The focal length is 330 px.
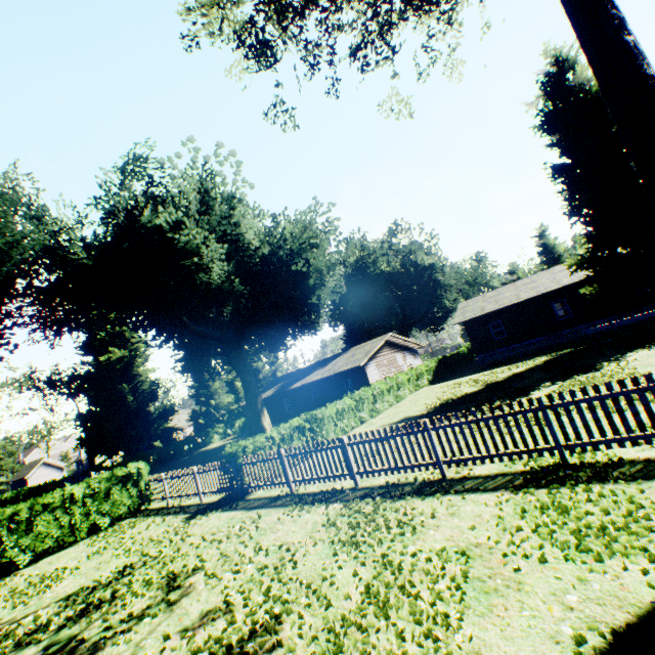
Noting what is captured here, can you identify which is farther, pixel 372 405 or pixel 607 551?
pixel 372 405

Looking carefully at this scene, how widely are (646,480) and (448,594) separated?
3.76 metres

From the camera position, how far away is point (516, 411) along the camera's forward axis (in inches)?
275

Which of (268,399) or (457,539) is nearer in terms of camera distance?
(457,539)

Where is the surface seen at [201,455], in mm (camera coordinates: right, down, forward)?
(-12254, 12452, 31750)

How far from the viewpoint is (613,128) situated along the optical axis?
2002 cm

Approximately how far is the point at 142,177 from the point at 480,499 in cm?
3026

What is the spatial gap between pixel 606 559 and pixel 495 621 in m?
1.58

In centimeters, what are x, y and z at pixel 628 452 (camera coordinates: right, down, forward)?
(569, 237, 618)

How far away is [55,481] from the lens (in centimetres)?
3884

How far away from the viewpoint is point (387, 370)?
106ft

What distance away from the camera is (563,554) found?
13.4 feet

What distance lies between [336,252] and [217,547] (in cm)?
2059

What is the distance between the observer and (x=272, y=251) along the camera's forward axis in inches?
1012

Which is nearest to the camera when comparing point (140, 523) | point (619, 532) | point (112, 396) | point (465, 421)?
point (619, 532)

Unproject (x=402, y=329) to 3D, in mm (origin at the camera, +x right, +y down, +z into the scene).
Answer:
(11908, 243, 51844)

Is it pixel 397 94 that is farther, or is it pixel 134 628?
pixel 397 94

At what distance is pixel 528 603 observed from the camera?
362 cm

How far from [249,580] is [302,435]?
959cm

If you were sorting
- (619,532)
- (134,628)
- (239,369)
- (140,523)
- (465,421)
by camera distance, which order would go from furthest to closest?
1. (239,369)
2. (140,523)
3. (465,421)
4. (134,628)
5. (619,532)

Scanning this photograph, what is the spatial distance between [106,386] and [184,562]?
44222 millimetres

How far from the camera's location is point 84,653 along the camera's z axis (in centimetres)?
538

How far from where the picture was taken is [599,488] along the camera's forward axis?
17.5 ft
